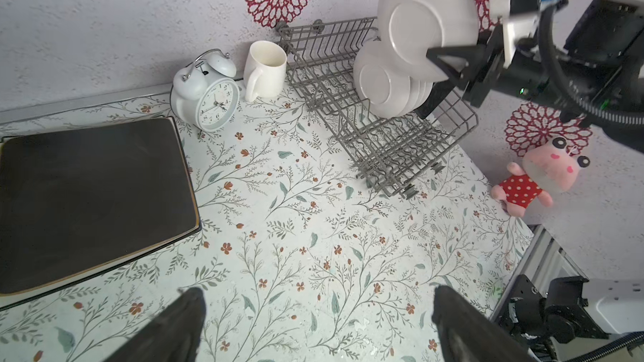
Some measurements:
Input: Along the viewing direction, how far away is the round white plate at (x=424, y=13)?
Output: Roughly 0.345 meters
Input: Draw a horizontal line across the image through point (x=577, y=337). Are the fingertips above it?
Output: Yes
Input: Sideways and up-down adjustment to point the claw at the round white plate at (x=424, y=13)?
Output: Right by 0.139 meters and up by 0.113 meters
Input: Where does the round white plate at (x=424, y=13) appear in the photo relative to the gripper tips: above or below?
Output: Above
